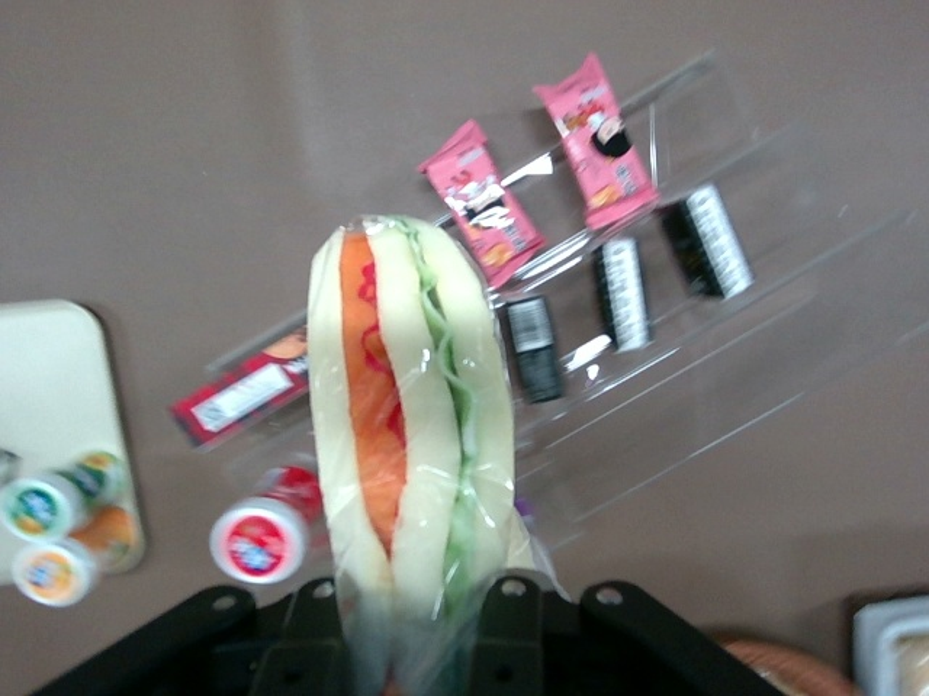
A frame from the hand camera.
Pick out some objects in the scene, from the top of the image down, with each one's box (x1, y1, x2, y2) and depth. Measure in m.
1. pink snack packet: [534, 52, 659, 229]; 0.429 m
2. pink snack packet: [420, 120, 544, 289]; 0.444 m
3. black snack bar: [660, 184, 753, 299]; 0.367 m
4. clear plastic tray: [520, 215, 929, 523]; 0.512 m
5. black snack bar: [594, 238, 650, 352]; 0.371 m
6. black snack bar: [507, 297, 563, 403]; 0.376 m
7. white tray: [0, 300, 144, 584]; 0.529 m
8. white plastic container: [210, 467, 321, 584]; 0.368 m
9. white plastic container: [13, 538, 100, 608]; 0.464 m
10. brown wicker basket: [720, 638, 861, 696]; 0.530 m

